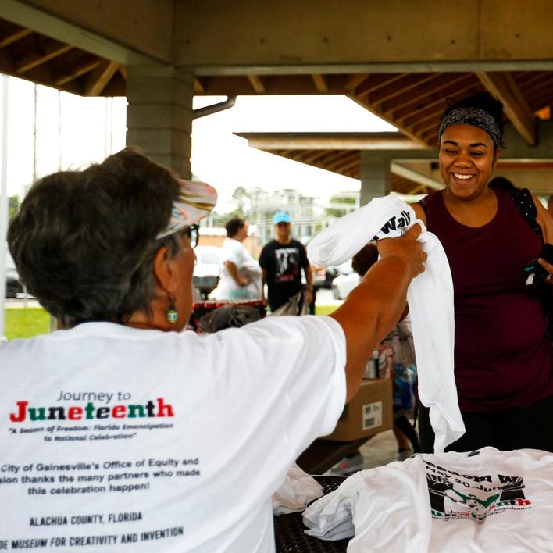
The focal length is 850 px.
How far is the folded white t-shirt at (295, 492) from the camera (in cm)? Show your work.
Edges: (308, 473), (275, 515)
Real span ≈ 12.8 cm
Apparent span = sqrt((308 - 275)^2 + (515 - 473)^2) = 53 px
Distance from the camera = focal length * real span / apparent span = 850 * 12.8 / 53 = 205.3 cm
